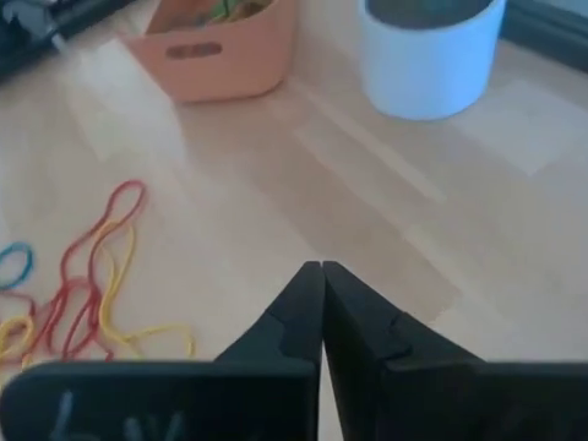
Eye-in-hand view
distance camera to the surface at (181, 218): 30 cm.
estimated depth of the surface at (428, 273): 24 cm.
the surface at (577, 305) or the surface at (88, 70) nearer camera: The surface at (577, 305).
the surface at (426, 56)–the surface at (88, 70) distance: 38 cm.
viewer distance to the surface at (151, 278): 28 cm.
the surface at (426, 56) depth estimate: 26 cm.
